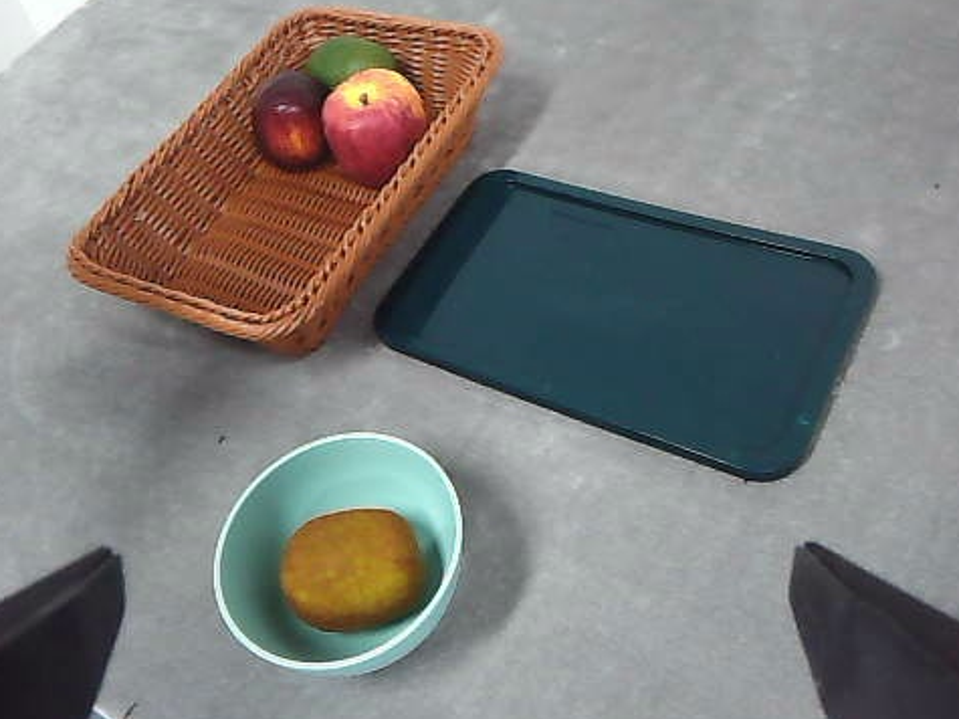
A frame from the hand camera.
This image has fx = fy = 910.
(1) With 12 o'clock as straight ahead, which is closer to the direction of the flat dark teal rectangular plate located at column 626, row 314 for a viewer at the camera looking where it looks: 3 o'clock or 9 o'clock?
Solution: 3 o'clock
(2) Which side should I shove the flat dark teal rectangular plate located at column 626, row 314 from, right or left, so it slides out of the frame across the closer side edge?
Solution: left
